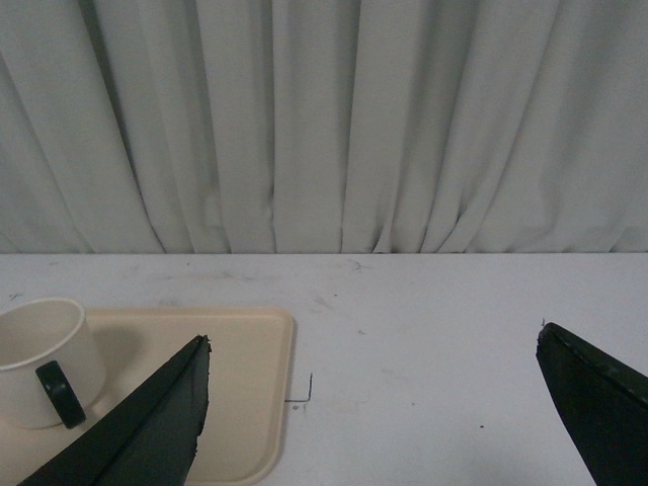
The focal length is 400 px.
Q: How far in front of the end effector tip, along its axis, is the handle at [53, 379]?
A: 14.6cm
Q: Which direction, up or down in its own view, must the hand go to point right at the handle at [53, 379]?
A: Down
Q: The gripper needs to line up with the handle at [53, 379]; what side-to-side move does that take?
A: Left 22.4cm
